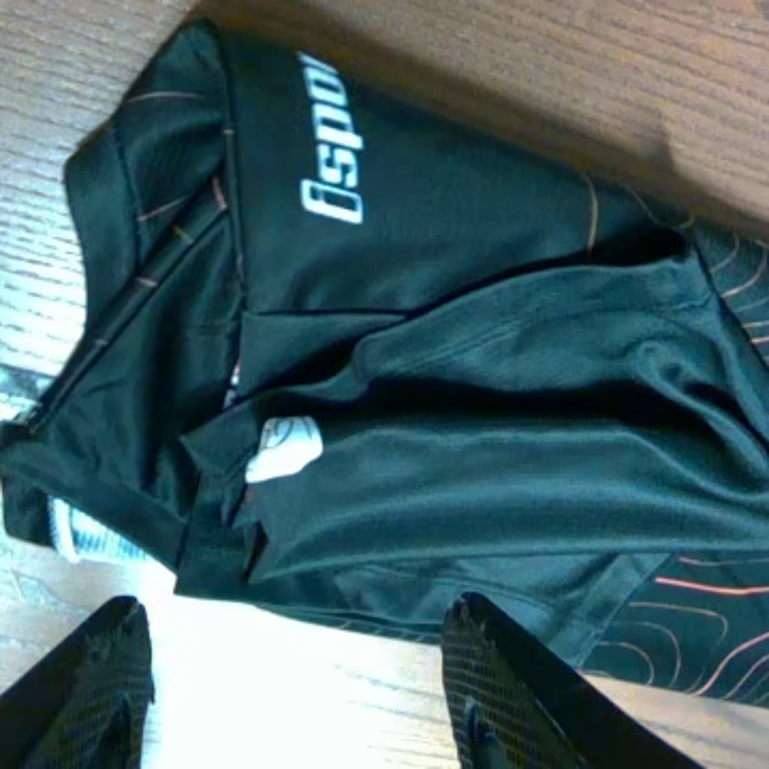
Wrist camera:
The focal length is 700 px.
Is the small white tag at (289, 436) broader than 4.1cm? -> No
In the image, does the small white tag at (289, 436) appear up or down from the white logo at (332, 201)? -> down
